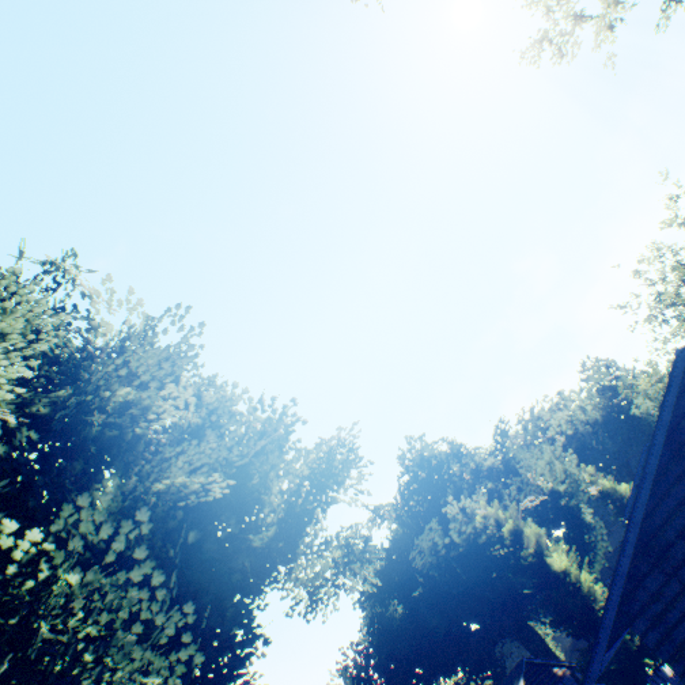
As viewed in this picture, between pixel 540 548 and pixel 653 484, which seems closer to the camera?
pixel 653 484

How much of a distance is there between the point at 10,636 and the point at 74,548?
9.21 feet

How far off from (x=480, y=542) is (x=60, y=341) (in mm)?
35646

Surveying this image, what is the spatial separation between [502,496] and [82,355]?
137 ft

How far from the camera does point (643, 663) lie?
27345 mm

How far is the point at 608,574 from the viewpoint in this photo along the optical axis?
7355cm

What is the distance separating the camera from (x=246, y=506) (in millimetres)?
28034

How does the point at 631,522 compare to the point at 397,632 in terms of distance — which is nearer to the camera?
the point at 631,522

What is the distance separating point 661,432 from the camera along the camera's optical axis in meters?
8.51

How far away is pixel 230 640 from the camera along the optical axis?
30.0m

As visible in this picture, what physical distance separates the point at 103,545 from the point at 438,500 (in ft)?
131

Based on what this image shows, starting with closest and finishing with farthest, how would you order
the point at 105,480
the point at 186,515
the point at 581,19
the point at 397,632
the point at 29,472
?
the point at 581,19 → the point at 29,472 → the point at 105,480 → the point at 186,515 → the point at 397,632

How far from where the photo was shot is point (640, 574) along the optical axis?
28.4 feet

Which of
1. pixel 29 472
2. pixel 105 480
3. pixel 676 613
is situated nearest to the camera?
pixel 676 613

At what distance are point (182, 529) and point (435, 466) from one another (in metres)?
34.1

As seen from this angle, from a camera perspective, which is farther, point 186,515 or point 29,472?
point 186,515

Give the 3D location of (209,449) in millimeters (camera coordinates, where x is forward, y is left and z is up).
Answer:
(24942, 7197, -5815)

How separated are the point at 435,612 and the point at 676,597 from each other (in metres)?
34.3

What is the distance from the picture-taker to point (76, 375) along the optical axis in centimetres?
2521

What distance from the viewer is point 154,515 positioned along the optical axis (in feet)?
73.4

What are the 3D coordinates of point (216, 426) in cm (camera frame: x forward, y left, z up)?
(2925, 804, -535)

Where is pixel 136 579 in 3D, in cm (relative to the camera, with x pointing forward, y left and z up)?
(1512, 663, -768)

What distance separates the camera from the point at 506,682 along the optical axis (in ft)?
91.8
